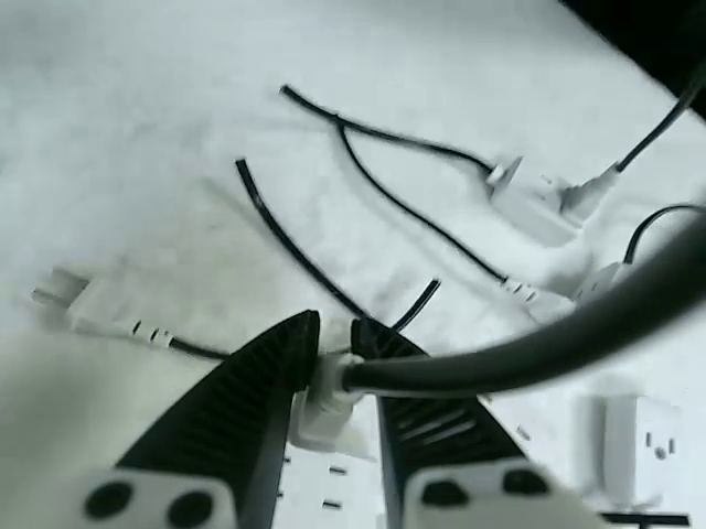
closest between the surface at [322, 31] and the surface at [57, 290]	The surface at [57, 290].
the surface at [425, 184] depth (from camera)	28 centimetres.
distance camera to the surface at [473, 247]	27 centimetres.
